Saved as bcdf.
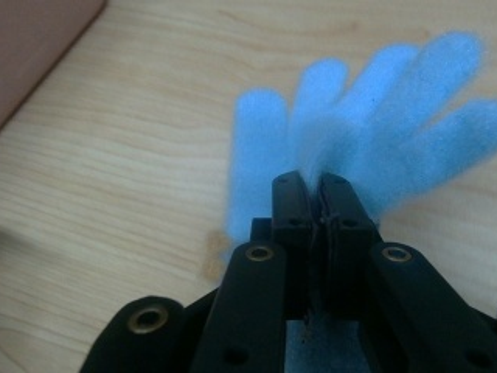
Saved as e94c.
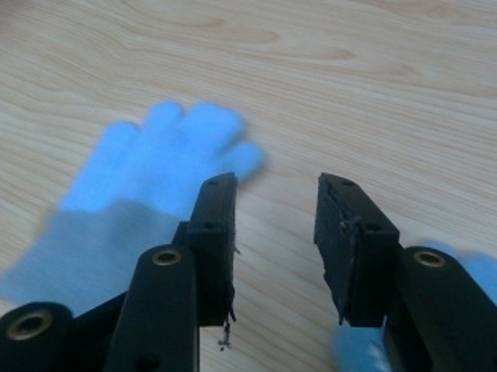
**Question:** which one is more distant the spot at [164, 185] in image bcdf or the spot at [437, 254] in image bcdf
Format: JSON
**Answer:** {"estimate": "spot at [164, 185] in image bcdf"}

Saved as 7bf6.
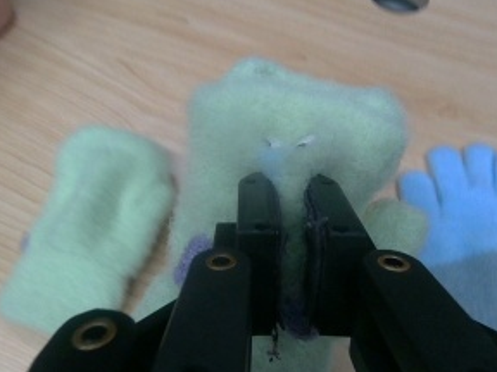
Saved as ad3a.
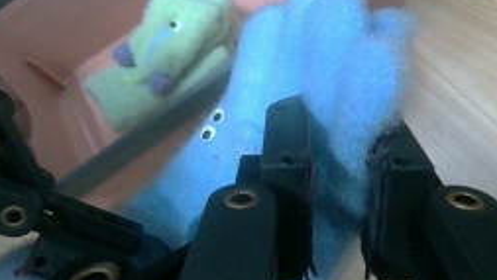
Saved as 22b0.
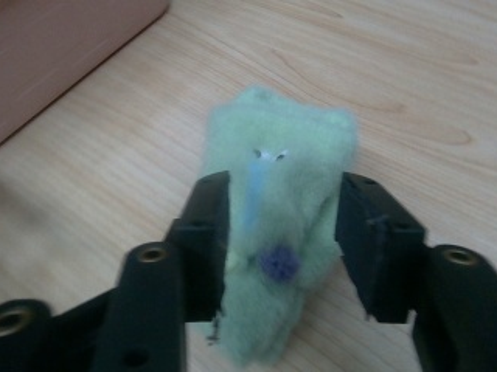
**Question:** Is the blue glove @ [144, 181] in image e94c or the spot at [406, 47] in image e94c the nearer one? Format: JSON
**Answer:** {"estimate": "blue glove @ [144, 181] in image e94c"}

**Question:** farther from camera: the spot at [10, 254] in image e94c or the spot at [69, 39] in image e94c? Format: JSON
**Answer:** {"estimate": "spot at [69, 39] in image e94c"}

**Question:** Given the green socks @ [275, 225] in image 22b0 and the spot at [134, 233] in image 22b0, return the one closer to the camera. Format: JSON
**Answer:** {"estimate": "green socks @ [275, 225] in image 22b0"}

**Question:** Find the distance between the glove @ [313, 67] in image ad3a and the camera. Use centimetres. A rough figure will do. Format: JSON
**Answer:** {"estimate_cm": 9}

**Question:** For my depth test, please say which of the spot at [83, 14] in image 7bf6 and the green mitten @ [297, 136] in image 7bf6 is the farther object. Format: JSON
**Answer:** {"estimate": "spot at [83, 14] in image 7bf6"}

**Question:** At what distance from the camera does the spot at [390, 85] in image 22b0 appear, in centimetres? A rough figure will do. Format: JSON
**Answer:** {"estimate_cm": 22}

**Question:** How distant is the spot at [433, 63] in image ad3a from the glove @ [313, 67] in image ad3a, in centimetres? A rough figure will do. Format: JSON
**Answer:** {"estimate_cm": 21}

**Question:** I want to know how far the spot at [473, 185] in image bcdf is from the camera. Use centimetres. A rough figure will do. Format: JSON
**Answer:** {"estimate_cm": 14}

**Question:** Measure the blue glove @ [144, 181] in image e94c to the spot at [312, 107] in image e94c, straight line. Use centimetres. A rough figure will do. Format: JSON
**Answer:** {"estimate_cm": 10}

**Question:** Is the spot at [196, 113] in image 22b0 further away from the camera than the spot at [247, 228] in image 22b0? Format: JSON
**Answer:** {"estimate": true}

